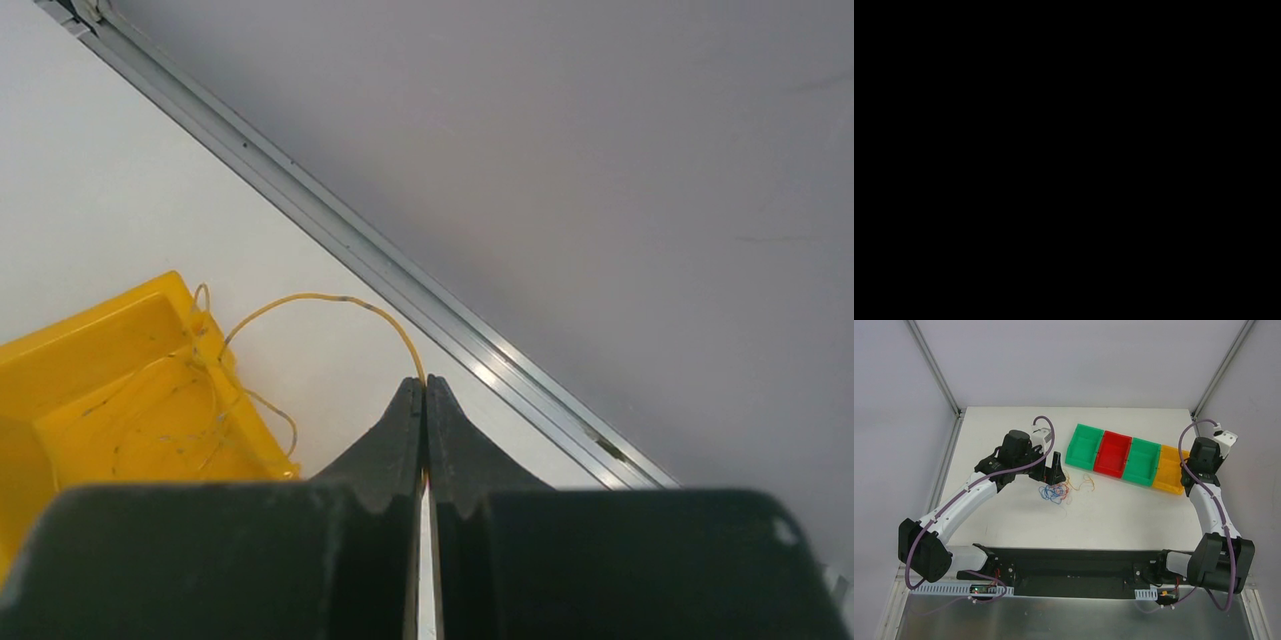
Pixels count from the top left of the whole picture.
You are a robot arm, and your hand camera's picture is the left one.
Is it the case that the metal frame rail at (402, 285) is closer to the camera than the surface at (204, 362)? No.
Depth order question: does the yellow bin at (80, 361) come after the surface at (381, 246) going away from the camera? No.
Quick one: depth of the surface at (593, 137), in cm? 22.4 centimetres.
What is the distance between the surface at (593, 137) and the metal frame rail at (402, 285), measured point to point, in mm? roughly 194 millimetres
